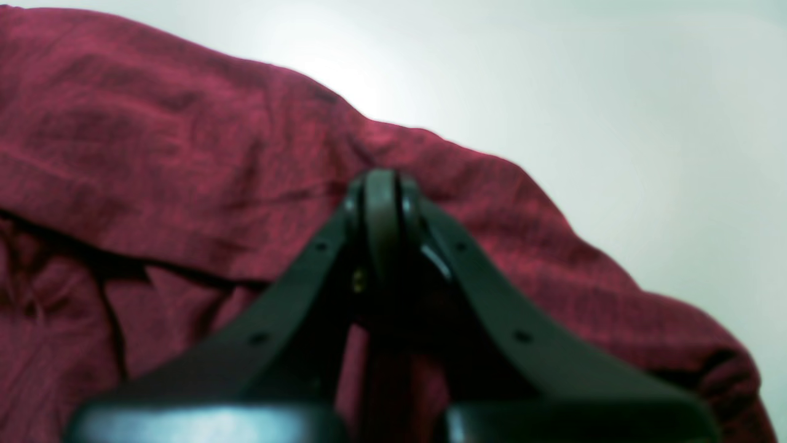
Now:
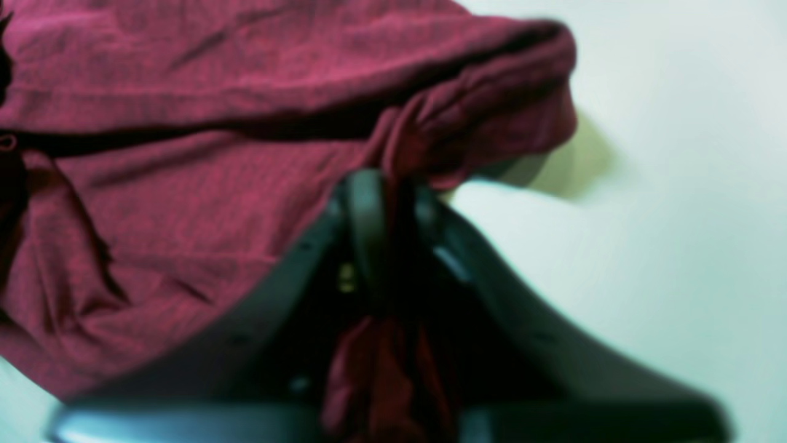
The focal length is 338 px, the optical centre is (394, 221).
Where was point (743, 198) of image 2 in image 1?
out of view
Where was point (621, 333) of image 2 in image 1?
out of view
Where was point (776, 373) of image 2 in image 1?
out of view
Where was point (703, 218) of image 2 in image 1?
out of view
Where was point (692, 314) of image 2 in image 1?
out of view
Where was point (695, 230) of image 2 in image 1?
out of view
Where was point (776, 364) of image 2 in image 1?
out of view
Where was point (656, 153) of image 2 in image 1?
out of view
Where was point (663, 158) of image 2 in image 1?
out of view
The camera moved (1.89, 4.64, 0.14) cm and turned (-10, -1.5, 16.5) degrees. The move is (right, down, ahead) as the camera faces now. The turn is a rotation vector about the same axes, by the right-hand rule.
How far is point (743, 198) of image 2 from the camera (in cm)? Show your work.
In image 1: out of view, so can't triangulate
Estimated depth ≈ 9.4 cm
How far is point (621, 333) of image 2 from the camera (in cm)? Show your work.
In image 1: out of view, so can't triangulate
Estimated depth ≈ 9.8 cm
